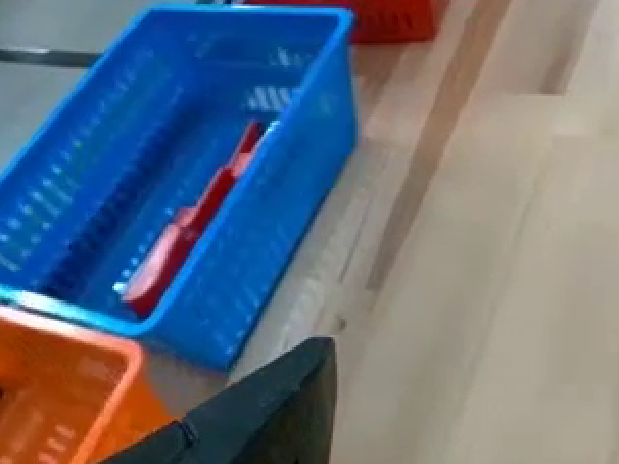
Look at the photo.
1. What's the z-distance of pixel <575, 211> from the camera? In inches, please.
I'd estimate 9.5 in.
2. Depth reading at pixel <199, 48>? In inches, please.
Maybe 12.8 in.
3. Which is nearer to us in this shot, pixel <430, 78> or pixel <585, 450>?
Should be pixel <585, 450>.
4. Distance of pixel <256, 66> relative to pixel <581, 146>? In inches, please.
Close to 5.9 in.
5. From where this photo was taken, how far away is pixel <513, 274>? In inches, please.
Somewhere near 9.3 in.
6. Measure pixel <513, 274> to pixel <585, 450>, straight line. In inches, please.
Estimated: 2.8 in.
7. How far into the scene is pixel <256, 66>, counting from the camera? In inches, please.
Approximately 12.4 in.
